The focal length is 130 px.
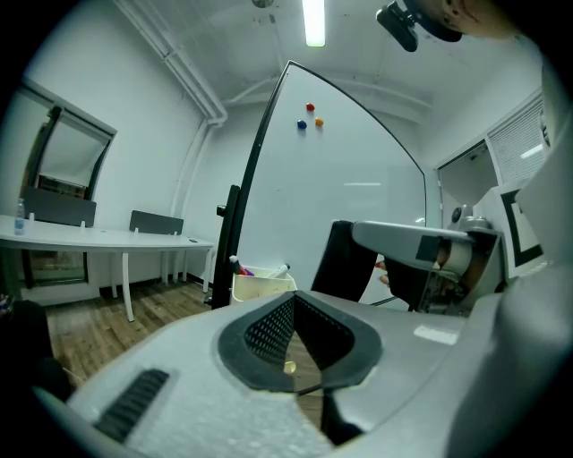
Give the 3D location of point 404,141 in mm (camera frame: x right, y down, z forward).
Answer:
(1891, -1409, 1603)

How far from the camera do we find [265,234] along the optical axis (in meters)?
0.30

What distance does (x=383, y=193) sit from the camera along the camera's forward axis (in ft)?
1.59

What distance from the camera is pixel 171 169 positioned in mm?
1466

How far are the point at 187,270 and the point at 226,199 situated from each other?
143.7 cm

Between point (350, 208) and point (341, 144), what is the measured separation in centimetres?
21.8

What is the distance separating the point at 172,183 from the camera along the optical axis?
1.55m

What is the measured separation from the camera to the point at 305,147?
339 mm

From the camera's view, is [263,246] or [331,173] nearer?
[263,246]

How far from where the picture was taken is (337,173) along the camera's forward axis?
379mm

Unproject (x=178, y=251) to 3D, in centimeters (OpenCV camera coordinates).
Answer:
(-174.9, 39.4, 176.4)

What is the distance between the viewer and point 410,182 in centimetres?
61.3

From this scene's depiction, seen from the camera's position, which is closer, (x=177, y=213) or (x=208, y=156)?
(x=177, y=213)

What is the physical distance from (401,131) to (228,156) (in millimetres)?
2942

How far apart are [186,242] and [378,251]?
6.300 feet

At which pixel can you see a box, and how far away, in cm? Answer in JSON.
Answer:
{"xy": [261, 285], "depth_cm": 24.6}

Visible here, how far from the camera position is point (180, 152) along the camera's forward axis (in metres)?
1.52

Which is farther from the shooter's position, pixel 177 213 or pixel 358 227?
pixel 177 213
